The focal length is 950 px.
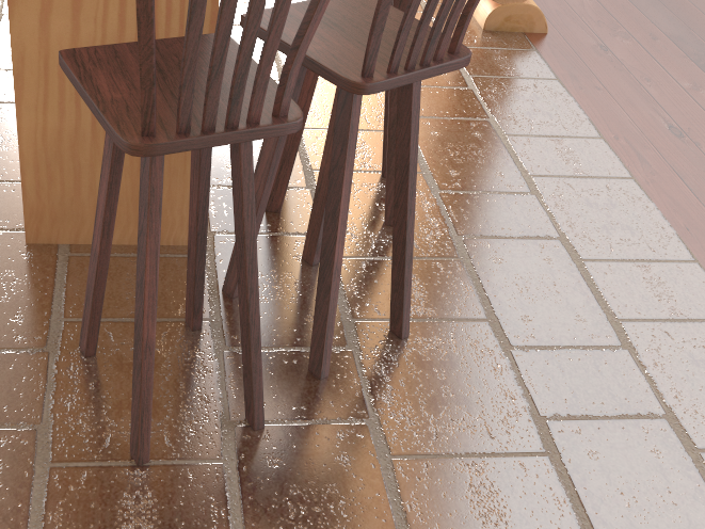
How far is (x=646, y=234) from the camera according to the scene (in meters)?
3.34

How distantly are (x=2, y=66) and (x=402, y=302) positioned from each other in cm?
205

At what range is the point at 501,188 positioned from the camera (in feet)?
11.3

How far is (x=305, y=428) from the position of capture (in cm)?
236

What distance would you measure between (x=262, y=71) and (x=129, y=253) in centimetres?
125

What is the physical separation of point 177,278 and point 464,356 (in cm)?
86

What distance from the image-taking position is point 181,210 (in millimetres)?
2820

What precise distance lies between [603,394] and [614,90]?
2035 millimetres

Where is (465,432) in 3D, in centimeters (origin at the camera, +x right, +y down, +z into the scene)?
(29, 43, 244)

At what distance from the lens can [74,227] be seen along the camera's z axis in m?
2.79

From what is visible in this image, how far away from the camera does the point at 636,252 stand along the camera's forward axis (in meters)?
3.24

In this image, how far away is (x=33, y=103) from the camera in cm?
252

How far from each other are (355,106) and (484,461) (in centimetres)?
93

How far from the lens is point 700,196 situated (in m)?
3.61

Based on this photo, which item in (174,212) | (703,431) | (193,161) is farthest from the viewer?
(174,212)

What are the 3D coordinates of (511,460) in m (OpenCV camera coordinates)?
(0.39, 0.49, 2.39)

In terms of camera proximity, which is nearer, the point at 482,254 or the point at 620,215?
the point at 482,254

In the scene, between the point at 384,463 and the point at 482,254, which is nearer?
the point at 384,463

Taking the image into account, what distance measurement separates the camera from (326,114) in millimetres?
3721

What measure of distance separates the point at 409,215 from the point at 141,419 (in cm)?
86

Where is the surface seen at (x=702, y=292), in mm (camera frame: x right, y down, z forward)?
(1107, 91, 3104)

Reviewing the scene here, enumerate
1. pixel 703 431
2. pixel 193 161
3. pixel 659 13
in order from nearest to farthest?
1. pixel 193 161
2. pixel 703 431
3. pixel 659 13
